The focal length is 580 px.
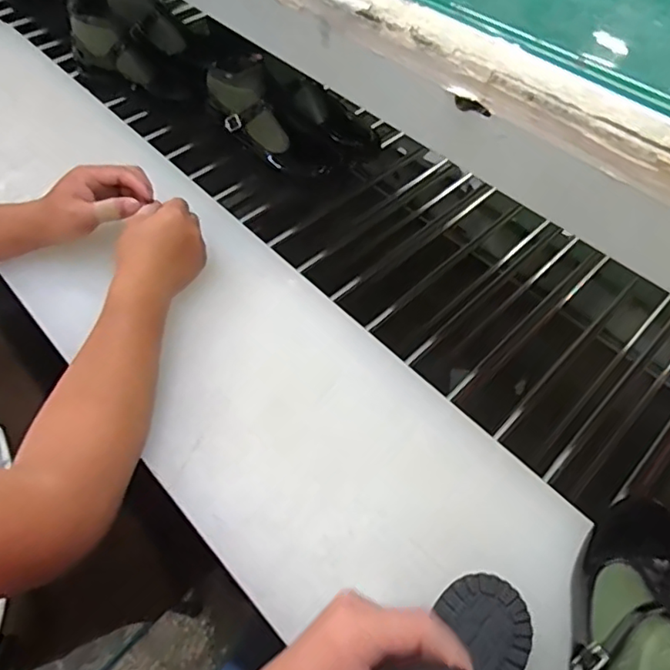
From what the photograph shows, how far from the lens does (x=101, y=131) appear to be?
931 mm

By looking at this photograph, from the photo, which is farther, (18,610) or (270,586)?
(18,610)

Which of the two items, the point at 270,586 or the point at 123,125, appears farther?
the point at 123,125

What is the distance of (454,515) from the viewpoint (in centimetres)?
51.9

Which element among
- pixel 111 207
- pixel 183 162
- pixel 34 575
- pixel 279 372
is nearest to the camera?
pixel 34 575

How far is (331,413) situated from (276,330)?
112 mm

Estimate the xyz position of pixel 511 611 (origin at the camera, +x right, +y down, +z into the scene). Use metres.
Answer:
(0.132, 0.203, 0.439)

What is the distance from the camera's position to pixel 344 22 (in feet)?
1.35

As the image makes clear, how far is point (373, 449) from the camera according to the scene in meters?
0.55

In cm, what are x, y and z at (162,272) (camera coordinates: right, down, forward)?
(-17.0, -6.5, 59.7)

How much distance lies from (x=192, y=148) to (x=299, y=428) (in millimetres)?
544

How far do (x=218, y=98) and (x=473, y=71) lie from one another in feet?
1.84

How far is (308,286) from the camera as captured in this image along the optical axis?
0.67 m

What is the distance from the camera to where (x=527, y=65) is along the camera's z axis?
13.58 inches

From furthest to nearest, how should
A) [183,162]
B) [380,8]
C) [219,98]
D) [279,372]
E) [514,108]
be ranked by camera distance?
[183,162] > [219,98] > [279,372] > [380,8] > [514,108]

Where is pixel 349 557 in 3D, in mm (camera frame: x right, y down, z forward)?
(13, 180, 494)

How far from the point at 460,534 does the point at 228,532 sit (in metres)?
0.20

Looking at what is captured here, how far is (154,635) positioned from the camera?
116.4 centimetres

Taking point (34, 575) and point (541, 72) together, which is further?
point (34, 575)

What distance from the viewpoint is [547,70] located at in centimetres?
34.0

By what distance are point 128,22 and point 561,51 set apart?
2.778 feet

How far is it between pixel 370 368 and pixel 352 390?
33 millimetres

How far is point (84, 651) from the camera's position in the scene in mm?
1153
